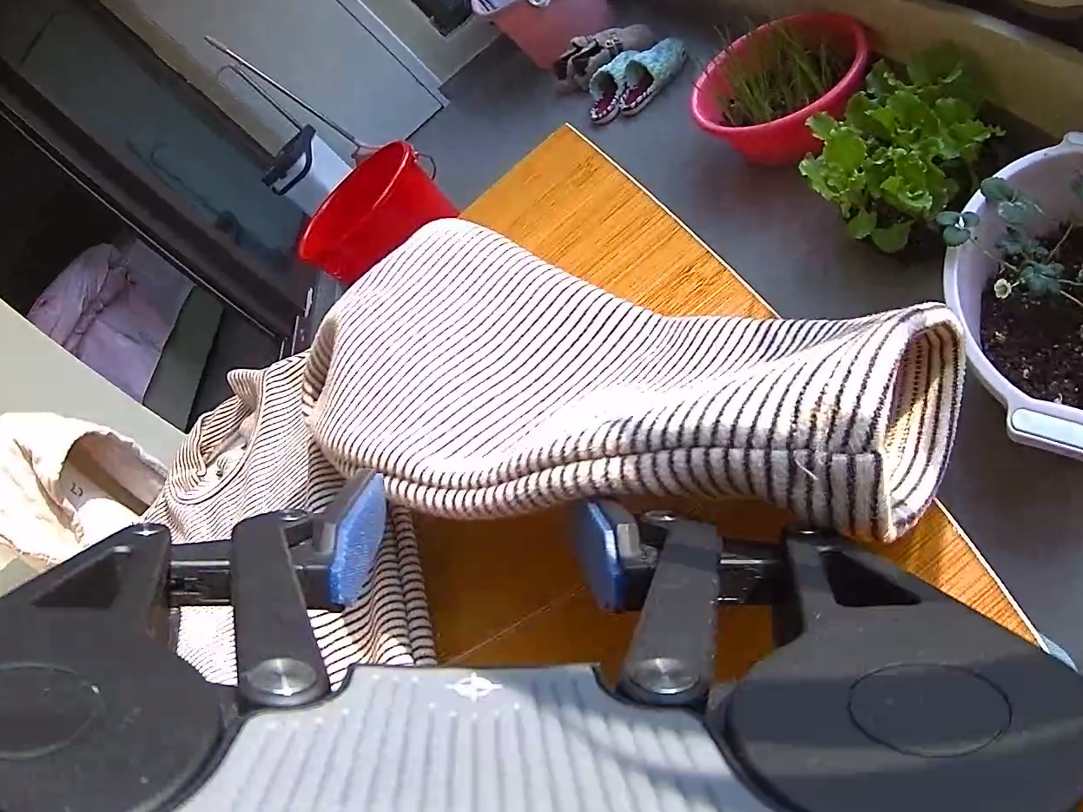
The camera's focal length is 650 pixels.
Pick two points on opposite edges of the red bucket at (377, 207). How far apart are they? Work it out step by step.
Actual size ~ 30.9 cm
Edge pixels: (307, 261), (426, 175)
Apparent size = sqrt((426 - 307)**2 + (261 - 175)**2) = 147 px
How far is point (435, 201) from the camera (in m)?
1.316
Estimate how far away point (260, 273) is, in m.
1.890
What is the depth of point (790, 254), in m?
0.888
